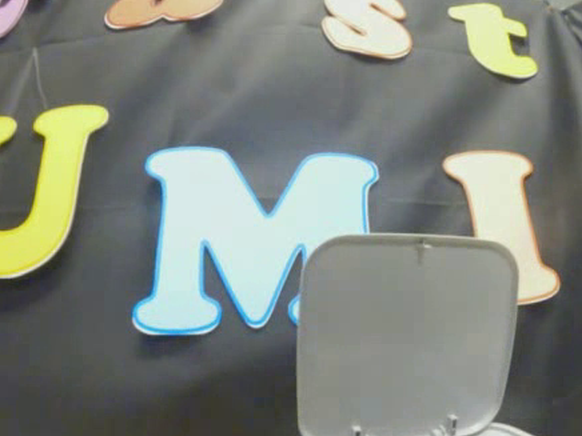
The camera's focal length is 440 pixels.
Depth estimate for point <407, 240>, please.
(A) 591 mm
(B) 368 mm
(B) 368 mm
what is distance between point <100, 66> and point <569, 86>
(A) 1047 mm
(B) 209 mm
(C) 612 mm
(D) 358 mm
(A) 1047 mm
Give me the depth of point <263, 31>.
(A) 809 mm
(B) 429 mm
(A) 809 mm
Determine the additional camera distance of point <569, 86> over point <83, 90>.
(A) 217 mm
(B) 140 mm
(B) 140 mm
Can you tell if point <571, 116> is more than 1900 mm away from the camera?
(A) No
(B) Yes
(A) No
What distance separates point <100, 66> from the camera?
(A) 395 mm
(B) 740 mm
(B) 740 mm
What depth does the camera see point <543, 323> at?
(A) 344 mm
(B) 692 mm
(B) 692 mm
